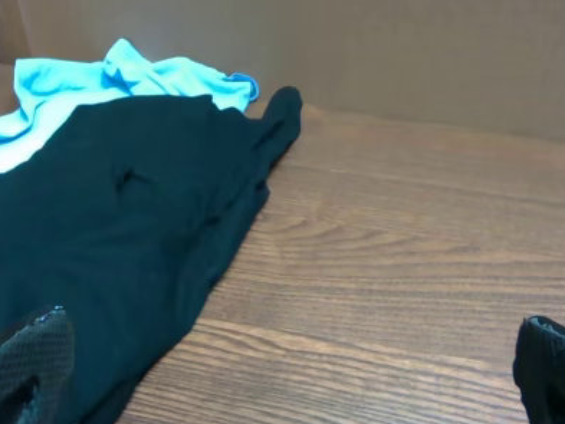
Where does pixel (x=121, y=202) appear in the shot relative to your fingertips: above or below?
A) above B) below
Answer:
A)
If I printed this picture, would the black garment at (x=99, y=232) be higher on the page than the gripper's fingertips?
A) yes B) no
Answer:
A)
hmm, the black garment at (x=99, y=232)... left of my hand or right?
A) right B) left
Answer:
B)
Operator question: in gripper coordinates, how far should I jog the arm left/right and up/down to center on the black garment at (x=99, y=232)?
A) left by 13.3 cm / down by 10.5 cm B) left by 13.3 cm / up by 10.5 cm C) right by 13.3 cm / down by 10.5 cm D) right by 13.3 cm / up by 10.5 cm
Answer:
A)
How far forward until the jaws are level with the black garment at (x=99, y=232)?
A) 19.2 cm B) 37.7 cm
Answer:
A)
